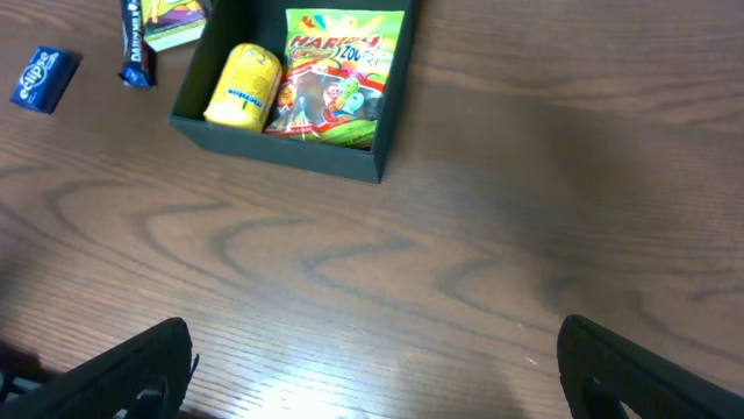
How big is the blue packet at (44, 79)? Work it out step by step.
True span ≈ 7.9 cm
Opposite edges: (29, 108), (60, 50)
Apparent span = √((60 - 29)² + (108 - 50)²) = 66 px
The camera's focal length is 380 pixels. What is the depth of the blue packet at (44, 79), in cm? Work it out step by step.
Distance from the camera = focal length · true span / apparent span = 380 · 7.9 / 66 = 45.5 cm
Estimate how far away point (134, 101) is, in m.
0.444
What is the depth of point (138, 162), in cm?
42.2
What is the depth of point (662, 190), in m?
0.371
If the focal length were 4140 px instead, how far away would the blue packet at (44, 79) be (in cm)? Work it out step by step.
Distance from the camera = focal length · true span / apparent span = 4140 · 7.9 / 66 = 495.5 cm
